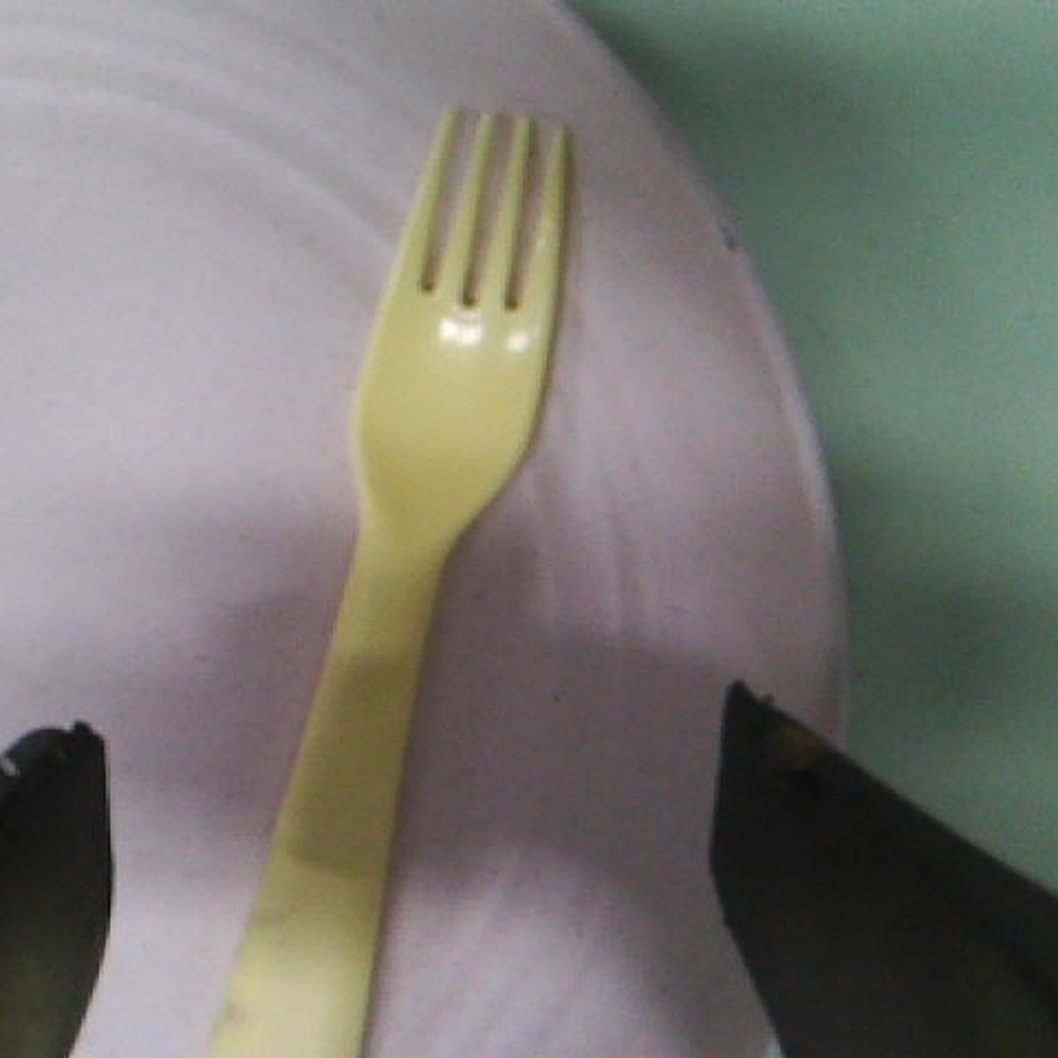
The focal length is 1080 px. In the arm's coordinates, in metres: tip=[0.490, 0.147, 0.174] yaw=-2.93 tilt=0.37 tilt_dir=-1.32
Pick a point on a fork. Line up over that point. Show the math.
Fork: at (468, 314)
Spot straight below the gripper: (415, 735)
Offset right in the image ≈ 0.009 m
Offset up in the image ≈ 0.058 m
Image right, in the arm's axes = (cos(yaw), sin(yaw)) = (cos(-2.93), sin(-2.93)) = (-0.978, -0.210)
Image up, in the arm's axes = (-sin(yaw), cos(yaw)) = (0.210, -0.978)
Move = offset right * image right + offset up * image up = 0.009 * (-0.978, -0.210) + 0.058 * (0.210, -0.978) = (0.003, -0.059) m
Goal = tip + move = (0.490, 0.147) + (0.003, -0.059) = (0.493, 0.088) m
Length of the move = sqrt(0.003^2 + (-0.059)^2) = 0.059 m
Lined up already (within 0.02 m)? 0.059 >= 0.02, so no
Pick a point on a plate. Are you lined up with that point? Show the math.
Plate: at (27, 483)
Spot straight below the gripper: (415, 735)
Offset right in the image ≈ -0.056 m
Offset up in the image ≈ 0.036 m
Image right, in the arm's axes = (cos(yaw), sin(yaw)) = (cos(-2.93), sin(-2.93)) = (-0.978, -0.210)
Image up, in the arm's axes = (-sin(yaw), cos(yaw)) = (0.210, -0.978)
Move = offset right * image right + offset up * image up = -0.056 * (-0.978, -0.210) + 0.036 * (0.210, -0.978) = (0.062, -0.023) m
Goal = tip + move = (0.490, 0.147) + (0.062, -0.023) = (0.552, 0.124) m
Length of the move = sqrt(0.062^2 + (-0.023)^2) = 0.066 m
Lined up (within 0.02 m)? 0.066 >= 0.02, so no
